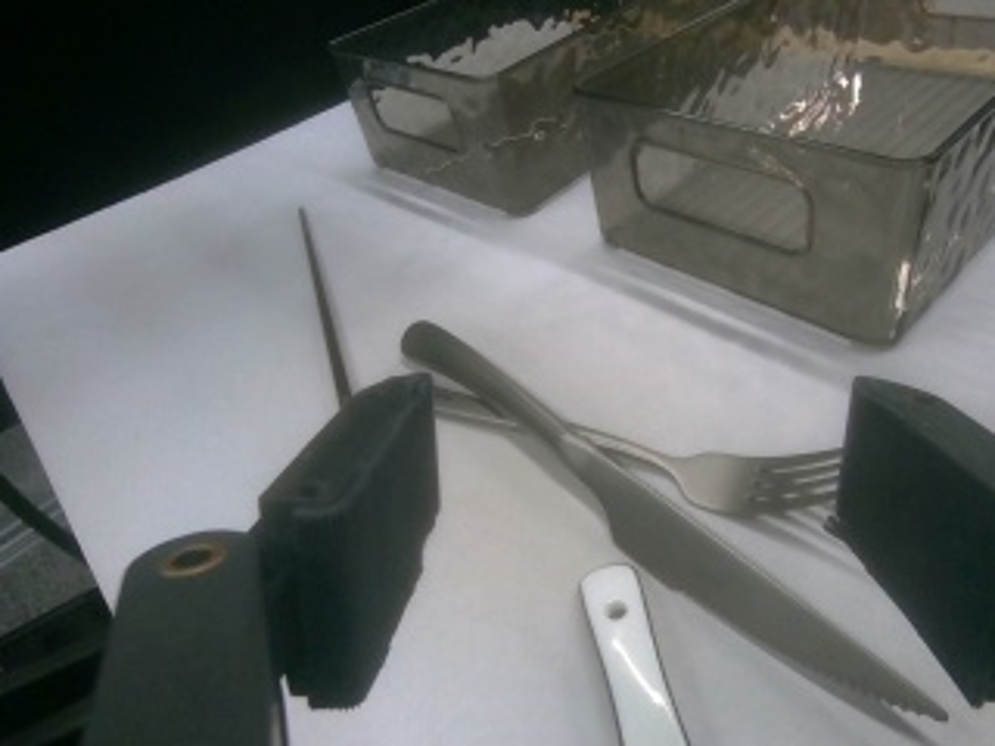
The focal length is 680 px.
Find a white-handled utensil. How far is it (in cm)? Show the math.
Location: (626, 654)
Endpoints: (605, 667), (656, 652)
Size in pixels = √((656 - 605)² + (667 - 652)²) = 53 px
True size ≈ 1.4 cm
Distance from the camera = focal length × true size / size in pixels = 680 × 1.4 / 53 = 18.0 cm
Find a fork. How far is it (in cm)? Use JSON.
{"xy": [729, 474], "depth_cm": 22.3}
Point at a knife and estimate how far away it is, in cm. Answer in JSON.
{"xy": [651, 520], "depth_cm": 21.4}
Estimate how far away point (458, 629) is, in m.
0.200
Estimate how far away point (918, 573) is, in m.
0.082
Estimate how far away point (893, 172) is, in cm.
20.4
